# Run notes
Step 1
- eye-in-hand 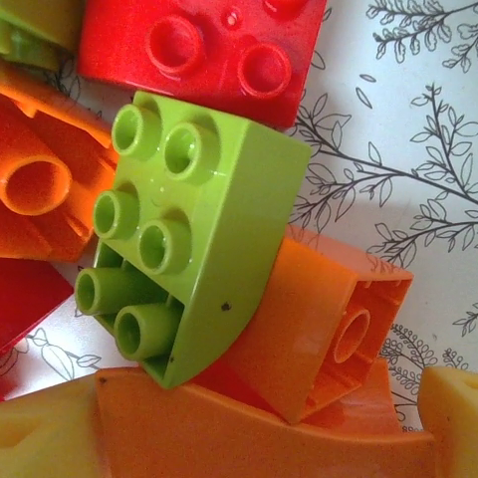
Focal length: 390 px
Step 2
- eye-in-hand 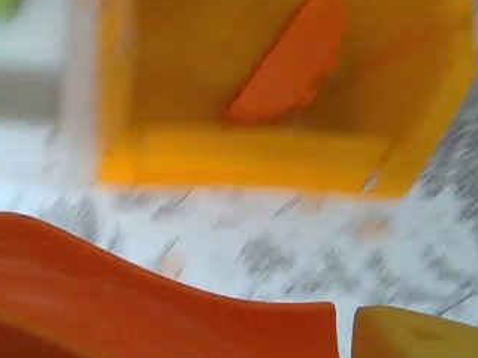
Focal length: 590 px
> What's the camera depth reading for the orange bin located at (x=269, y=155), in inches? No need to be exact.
The orange bin located at (x=269, y=155) sits about 8 inches away.
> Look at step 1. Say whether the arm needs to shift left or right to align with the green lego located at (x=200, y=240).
Left, no doubt.
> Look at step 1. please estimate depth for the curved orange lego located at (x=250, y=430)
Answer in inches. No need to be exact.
Looks like 3 inches.
